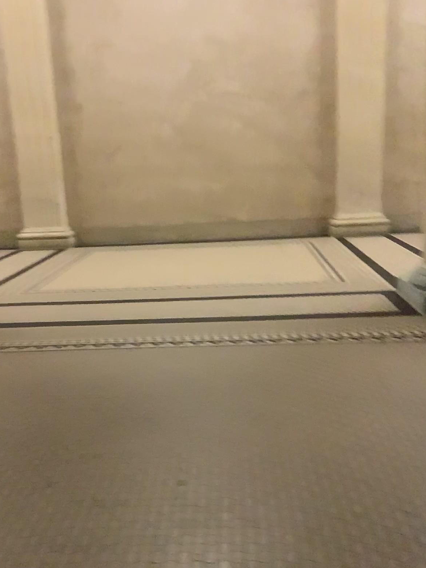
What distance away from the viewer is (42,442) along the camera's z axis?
94.7 inches

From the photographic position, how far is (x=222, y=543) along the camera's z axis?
1745mm

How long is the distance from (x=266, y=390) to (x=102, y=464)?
977 mm

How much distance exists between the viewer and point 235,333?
3.85 meters

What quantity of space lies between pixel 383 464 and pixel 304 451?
0.29 meters

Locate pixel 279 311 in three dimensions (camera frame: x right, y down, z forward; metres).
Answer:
(0.49, 0.21, 4.33)

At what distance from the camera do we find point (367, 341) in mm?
3612

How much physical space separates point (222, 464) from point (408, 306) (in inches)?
100

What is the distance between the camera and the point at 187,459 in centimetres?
225

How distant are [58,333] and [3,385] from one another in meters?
0.89

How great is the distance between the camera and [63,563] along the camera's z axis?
1677mm

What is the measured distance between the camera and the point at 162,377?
3112mm

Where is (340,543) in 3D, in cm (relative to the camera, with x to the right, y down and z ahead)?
(37, 76, 173)

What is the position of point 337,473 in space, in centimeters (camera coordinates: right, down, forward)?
(45, 68, 213)

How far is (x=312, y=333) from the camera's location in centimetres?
380

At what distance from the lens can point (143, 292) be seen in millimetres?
4805
